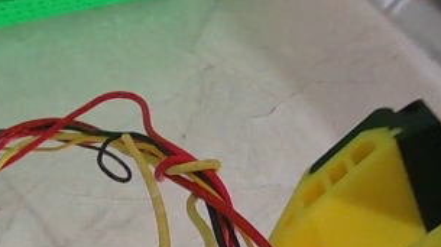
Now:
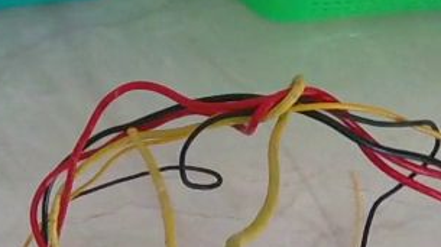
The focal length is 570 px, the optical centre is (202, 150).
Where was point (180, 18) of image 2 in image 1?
out of view
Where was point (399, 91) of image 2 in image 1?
[107, 87]
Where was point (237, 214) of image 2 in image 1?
out of view
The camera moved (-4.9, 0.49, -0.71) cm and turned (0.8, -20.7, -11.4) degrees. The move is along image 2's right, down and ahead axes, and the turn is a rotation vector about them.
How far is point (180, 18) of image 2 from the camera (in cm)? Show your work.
Same point in image 1: out of view, so can't triangulate
Estimated depth ≈ 36.7 cm
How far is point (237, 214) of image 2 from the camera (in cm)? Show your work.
Same point in image 1: out of view, so can't triangulate
Estimated depth ≈ 33.0 cm
